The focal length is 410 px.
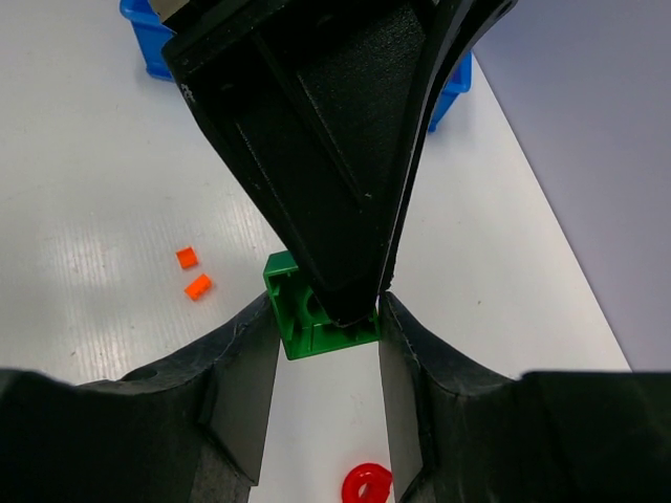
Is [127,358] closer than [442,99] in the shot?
Yes

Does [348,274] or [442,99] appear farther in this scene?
[442,99]

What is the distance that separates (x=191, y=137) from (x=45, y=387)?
440mm

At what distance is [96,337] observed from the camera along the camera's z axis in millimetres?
359

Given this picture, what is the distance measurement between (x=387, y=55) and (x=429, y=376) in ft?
0.265

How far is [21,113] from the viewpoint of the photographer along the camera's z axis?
0.407 metres

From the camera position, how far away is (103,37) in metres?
0.452

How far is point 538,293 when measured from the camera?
1.521ft

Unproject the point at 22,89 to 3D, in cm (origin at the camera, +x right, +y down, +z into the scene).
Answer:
(-32.7, -16.3, 41.5)

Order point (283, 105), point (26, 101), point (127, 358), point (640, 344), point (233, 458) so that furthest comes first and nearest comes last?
point (640, 344) → point (26, 101) → point (127, 358) → point (283, 105) → point (233, 458)

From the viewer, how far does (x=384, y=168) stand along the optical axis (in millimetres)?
116

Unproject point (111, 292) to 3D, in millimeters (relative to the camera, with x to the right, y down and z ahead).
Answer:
(-212, 40, 373)

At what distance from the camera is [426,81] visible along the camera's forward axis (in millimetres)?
105

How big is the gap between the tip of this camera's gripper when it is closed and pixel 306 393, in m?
0.260

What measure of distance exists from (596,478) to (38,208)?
0.470m

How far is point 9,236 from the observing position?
370 mm

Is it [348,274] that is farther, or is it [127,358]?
[127,358]

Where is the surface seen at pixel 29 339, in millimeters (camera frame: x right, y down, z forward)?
(-269, 77, 348)

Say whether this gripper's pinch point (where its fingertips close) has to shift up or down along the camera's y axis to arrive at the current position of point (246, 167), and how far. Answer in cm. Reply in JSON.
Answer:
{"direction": "up", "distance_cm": 4.1}

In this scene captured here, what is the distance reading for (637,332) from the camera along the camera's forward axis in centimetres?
44.4

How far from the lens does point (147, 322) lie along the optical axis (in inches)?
14.63

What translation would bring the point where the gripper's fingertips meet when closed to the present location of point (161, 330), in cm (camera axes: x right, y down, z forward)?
(-16.0, 5.5, 22.3)

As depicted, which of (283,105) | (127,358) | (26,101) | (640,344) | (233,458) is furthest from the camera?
(640,344)

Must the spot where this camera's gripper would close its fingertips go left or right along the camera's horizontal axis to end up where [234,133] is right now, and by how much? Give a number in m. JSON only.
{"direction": "left", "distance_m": 0.024}

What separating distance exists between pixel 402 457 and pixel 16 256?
41.7 cm

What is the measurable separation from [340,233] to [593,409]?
0.093 m

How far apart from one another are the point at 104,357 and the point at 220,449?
0.338 metres
